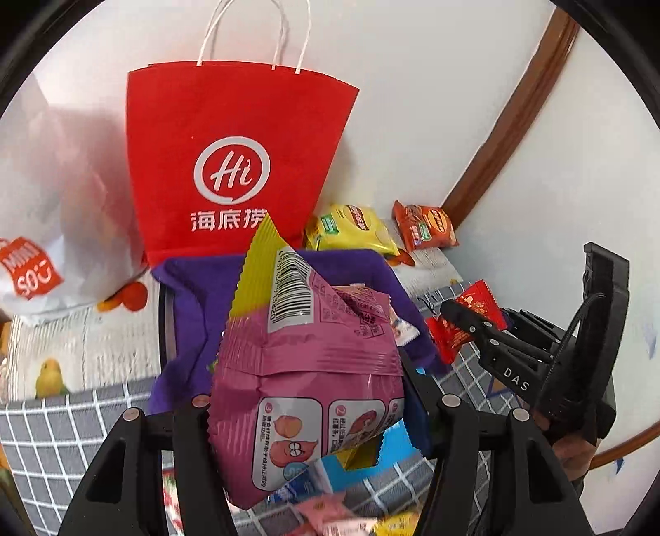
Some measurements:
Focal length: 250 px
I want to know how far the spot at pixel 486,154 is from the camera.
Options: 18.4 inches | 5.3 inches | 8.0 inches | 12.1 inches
18.4 inches
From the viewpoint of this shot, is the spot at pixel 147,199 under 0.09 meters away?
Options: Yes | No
No
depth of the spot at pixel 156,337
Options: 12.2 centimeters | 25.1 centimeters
25.1 centimeters
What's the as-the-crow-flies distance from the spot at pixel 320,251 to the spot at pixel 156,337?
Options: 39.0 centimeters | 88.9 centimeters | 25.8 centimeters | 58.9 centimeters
25.8 centimeters
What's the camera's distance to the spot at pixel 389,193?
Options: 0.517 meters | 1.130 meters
0.517 meters
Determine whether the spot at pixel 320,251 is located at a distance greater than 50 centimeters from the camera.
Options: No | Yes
No
